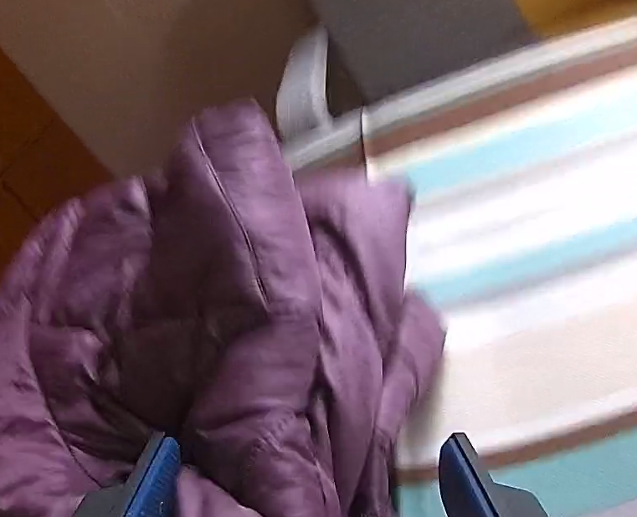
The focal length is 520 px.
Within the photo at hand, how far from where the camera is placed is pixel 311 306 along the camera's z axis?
12.8 centimetres

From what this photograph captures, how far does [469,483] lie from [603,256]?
139mm

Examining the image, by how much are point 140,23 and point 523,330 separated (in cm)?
143.8

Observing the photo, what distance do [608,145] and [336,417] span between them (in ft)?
0.69

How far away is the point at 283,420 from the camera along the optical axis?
111 mm

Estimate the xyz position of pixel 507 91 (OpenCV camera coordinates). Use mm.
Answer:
(127, -115, 321)

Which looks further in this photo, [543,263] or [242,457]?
[543,263]

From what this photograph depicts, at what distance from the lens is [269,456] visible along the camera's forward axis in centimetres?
10.6

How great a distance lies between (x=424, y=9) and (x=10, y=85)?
1.24 meters

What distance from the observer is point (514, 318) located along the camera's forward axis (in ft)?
0.63

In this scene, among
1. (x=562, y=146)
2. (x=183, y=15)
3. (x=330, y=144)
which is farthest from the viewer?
(x=183, y=15)

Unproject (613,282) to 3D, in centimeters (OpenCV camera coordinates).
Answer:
(11.5, 0.7, 17.7)

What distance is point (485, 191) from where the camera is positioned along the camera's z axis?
0.26 m

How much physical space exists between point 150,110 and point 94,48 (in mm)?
270

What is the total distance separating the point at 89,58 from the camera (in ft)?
4.52

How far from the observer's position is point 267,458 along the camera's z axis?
10.5 centimetres

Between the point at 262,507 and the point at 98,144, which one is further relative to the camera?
the point at 98,144

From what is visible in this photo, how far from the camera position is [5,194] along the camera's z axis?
1231 mm

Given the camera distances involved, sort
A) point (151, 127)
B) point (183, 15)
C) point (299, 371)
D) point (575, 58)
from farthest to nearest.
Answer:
1. point (151, 127)
2. point (183, 15)
3. point (575, 58)
4. point (299, 371)

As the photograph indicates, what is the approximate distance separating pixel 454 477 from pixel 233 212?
86 mm

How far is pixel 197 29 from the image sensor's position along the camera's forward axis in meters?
1.30

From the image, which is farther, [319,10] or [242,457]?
[319,10]

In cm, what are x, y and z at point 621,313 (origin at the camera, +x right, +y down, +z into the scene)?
(11.2, 1.8, 16.6)
